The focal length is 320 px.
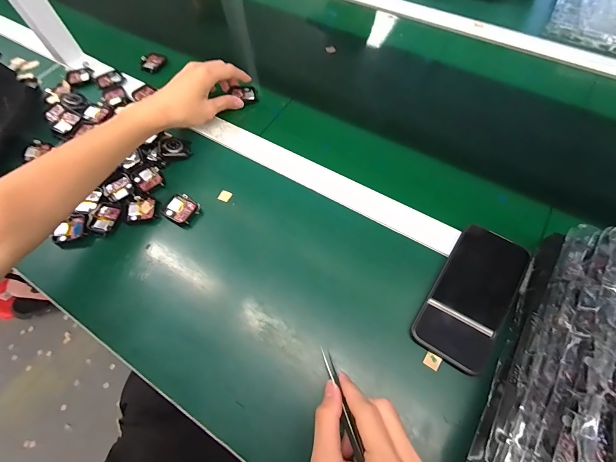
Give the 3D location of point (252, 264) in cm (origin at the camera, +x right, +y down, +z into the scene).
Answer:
(-7.0, 4.1, 40.1)

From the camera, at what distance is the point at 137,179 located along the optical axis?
0.458 metres

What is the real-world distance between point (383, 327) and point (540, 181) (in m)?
0.364

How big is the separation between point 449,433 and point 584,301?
0.566 feet

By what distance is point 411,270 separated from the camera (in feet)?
1.262

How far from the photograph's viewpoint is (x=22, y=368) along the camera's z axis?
105.4 centimetres

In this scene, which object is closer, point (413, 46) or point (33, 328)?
point (413, 46)

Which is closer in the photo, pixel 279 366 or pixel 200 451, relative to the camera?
pixel 279 366

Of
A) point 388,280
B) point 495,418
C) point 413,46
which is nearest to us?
point 495,418

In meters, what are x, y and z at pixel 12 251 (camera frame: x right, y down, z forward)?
(-0.310, 0.021, 0.336)

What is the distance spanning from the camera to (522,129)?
1.807 feet

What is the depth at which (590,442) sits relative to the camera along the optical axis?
8.20 inches

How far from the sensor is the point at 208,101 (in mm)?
476

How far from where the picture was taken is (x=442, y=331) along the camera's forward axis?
344 millimetres

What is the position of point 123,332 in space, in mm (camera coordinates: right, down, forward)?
(-210, 115, 364)

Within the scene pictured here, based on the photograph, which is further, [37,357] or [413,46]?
[37,357]

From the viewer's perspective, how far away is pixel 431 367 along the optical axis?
0.334 meters

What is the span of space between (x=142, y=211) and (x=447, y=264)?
1.304 ft

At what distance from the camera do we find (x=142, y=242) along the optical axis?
16.50 inches

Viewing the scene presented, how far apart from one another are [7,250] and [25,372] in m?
1.045

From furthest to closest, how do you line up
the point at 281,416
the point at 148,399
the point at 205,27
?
the point at 205,27 → the point at 148,399 → the point at 281,416

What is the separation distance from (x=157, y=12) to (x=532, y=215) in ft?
5.359

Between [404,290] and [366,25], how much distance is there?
1105 mm
